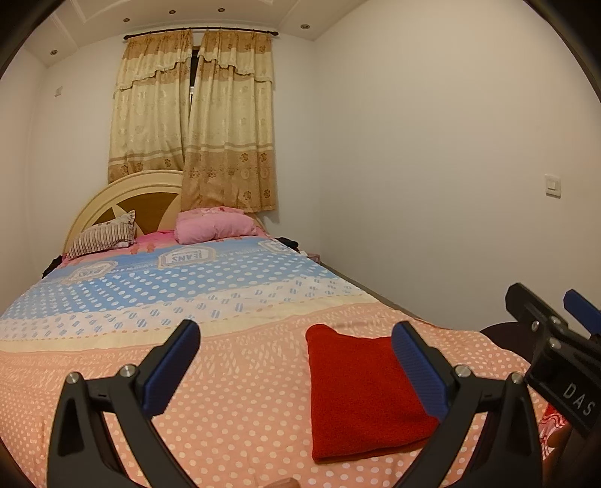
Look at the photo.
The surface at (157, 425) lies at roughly 21.5 cm from the camera.
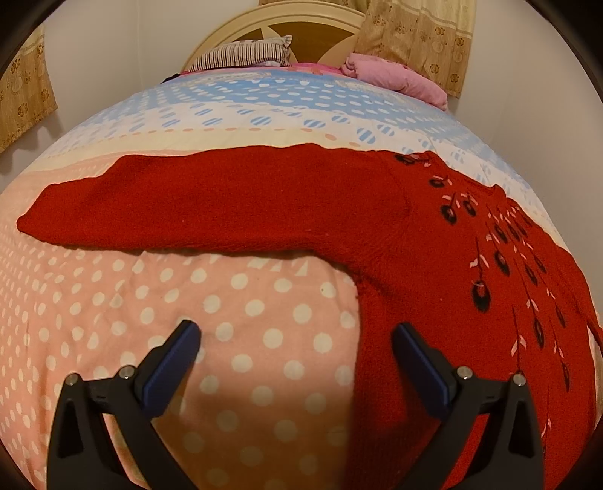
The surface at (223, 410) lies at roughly 7.2 cm from the camera.
